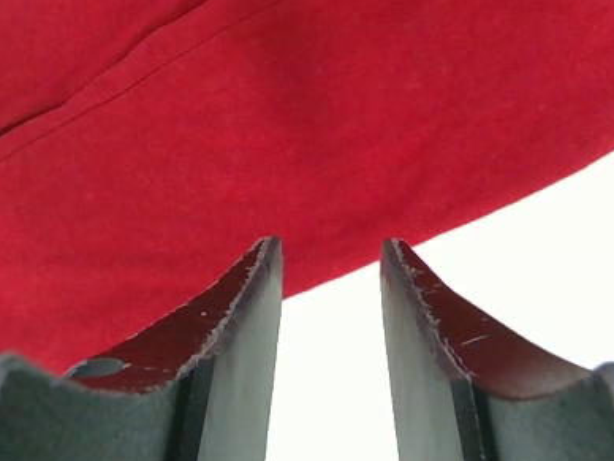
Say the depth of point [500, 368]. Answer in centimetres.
approximately 7.5 cm
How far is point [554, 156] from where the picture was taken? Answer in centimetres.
approximately 21.7 cm
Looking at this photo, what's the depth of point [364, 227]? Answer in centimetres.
approximately 24.1 cm
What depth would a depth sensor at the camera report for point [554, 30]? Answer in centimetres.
approximately 20.5 cm
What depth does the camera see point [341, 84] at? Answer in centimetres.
approximately 22.7 cm
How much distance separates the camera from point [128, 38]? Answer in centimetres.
approximately 23.2 cm
